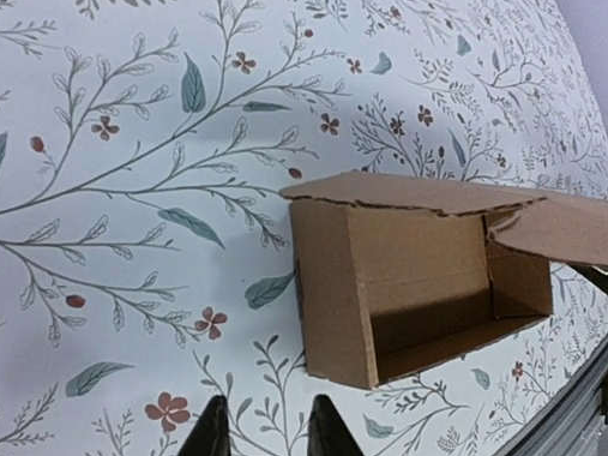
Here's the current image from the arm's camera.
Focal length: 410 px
Quick one: in the image, is the red flower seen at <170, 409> right of the cardboard seen at <421, 269> or left of it?
1) right
2) left
2
To reach where the cardboard seen at <421, 269> sits, must the red flower move closer to the camera or farther from the camera?
1) closer
2) farther
2
For reaching the red flower, does the cardboard seen at <421, 269> go up or down in the picture?
1) down
2) up
1
